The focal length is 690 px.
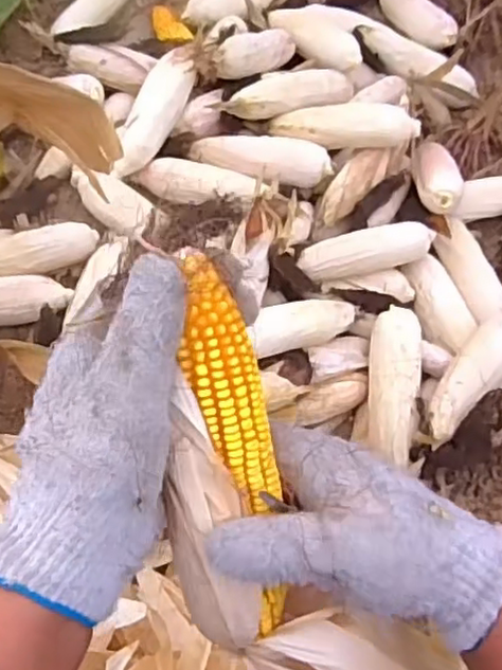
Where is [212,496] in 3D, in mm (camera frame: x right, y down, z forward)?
(-18, 73, 302)

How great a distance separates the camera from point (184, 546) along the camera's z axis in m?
0.31

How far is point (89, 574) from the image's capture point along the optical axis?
0.890 feet

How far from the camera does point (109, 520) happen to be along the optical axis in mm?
271

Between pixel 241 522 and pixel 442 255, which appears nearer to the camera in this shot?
pixel 241 522

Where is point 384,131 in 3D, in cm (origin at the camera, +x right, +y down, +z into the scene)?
(17.1, -26.1, 94.7)

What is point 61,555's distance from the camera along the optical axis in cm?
26.2

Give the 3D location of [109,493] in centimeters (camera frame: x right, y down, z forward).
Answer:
(-5.7, 6.4, 26.6)

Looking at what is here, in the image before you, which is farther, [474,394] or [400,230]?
[400,230]

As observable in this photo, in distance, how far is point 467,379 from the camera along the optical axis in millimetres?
839

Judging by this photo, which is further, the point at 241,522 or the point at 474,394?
the point at 474,394

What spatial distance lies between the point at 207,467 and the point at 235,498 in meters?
0.02

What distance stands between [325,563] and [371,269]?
674 millimetres

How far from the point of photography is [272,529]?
0.30 meters

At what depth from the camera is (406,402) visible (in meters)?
0.84

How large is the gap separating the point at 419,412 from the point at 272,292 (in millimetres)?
240

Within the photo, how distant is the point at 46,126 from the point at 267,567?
539mm

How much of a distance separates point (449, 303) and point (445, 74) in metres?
0.37

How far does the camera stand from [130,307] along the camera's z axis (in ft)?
0.90

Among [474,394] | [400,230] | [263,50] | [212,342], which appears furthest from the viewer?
[263,50]

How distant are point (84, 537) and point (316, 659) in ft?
0.46

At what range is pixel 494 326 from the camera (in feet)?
2.86

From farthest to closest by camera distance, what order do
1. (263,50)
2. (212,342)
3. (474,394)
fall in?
(263,50)
(474,394)
(212,342)
